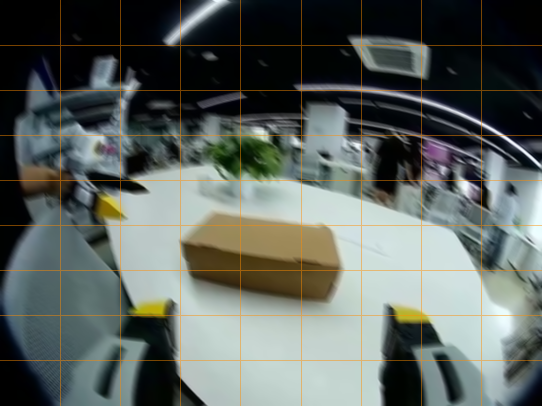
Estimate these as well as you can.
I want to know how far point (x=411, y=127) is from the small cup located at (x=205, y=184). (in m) 6.61 m.
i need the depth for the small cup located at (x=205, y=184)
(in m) 0.92 m.
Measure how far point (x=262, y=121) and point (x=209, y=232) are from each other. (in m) 6.41 m.
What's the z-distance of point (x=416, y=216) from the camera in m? 2.23 m.
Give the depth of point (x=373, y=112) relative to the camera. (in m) 4.94 m.
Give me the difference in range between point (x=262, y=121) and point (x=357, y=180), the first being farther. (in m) 2.93 m.
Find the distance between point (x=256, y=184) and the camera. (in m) 1.18 m.
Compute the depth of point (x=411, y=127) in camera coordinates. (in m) 4.54 m.
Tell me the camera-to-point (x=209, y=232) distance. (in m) 0.37 m.
